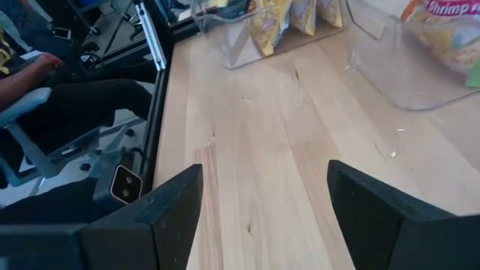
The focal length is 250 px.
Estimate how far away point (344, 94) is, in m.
0.30
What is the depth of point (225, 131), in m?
0.34
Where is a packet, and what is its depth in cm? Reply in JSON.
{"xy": [302, 16], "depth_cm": 39.2}
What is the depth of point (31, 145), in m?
1.03
